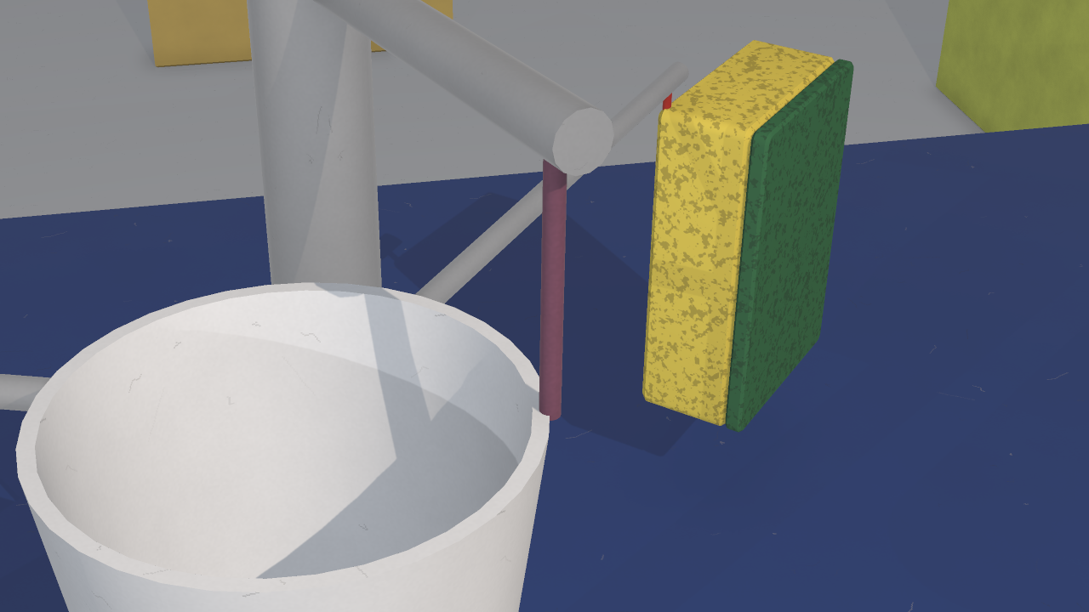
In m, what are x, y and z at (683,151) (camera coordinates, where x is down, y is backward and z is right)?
(-0.049, -0.502, 0.044)

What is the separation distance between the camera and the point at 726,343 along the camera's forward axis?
52.8 centimetres

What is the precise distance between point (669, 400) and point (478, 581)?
1.002 feet

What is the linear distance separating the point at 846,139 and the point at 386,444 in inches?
87.90

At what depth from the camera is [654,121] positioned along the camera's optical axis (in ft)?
8.261

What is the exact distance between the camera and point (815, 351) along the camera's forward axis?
658mm

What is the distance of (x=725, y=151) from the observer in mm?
494

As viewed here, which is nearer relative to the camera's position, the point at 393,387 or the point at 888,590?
the point at 393,387

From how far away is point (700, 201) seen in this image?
0.507m

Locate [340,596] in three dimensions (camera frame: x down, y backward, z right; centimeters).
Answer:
(4.3, -23.3, -3.0)

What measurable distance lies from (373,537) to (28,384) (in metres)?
0.099

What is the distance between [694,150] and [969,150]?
0.372m

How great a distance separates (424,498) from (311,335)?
0.040m

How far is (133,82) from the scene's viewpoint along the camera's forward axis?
261.8cm

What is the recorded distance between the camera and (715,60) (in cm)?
273.5

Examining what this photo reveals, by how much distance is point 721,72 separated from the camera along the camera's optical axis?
52.6 cm

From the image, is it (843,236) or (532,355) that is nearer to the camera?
(532,355)

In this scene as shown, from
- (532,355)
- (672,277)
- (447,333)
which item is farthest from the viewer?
(532,355)

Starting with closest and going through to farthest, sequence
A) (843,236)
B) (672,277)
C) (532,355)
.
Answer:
1. (672,277)
2. (532,355)
3. (843,236)

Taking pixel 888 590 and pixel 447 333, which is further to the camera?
pixel 888 590

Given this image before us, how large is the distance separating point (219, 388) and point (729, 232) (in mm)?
239

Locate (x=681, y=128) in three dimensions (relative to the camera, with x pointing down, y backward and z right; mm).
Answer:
(-56, -498, 43)

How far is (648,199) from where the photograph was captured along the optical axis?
0.773 m
